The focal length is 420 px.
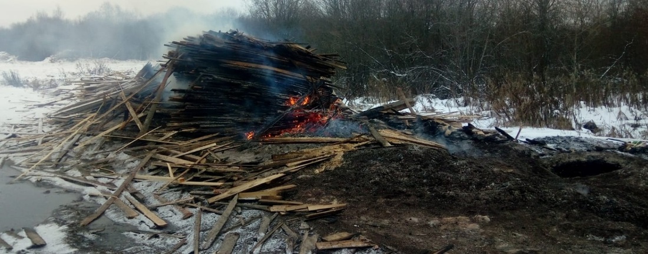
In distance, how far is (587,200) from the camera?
450cm

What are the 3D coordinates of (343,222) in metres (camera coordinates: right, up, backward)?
(0.21, -1.00, -4.34)

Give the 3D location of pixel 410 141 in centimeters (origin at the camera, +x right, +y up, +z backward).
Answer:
(140, -24, -675)

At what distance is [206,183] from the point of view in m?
5.56

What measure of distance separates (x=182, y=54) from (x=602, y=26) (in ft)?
42.5

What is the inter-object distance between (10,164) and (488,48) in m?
14.3

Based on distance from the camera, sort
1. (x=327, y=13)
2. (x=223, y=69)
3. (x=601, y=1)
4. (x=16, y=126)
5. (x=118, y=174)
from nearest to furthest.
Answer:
(x=118, y=174), (x=223, y=69), (x=16, y=126), (x=601, y=1), (x=327, y=13)

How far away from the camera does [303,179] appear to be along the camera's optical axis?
18.3ft

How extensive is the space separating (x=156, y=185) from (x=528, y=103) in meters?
7.77

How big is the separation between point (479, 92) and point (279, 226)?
962 centimetres

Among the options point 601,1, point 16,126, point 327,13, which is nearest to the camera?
point 16,126

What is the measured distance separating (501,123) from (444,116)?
1.18 metres

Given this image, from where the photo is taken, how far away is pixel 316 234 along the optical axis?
4039 millimetres

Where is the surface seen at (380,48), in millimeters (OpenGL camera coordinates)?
(2403, 3324, -17594)

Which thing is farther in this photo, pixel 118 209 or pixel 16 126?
pixel 16 126

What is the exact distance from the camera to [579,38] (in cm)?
1362

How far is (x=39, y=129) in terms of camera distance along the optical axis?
932cm

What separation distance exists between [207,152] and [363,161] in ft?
8.38

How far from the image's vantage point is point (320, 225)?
14.0 ft

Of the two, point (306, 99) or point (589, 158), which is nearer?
point (589, 158)

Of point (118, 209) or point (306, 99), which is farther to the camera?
point (306, 99)

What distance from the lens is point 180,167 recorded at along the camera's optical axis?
619cm

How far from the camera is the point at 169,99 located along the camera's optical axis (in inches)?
301
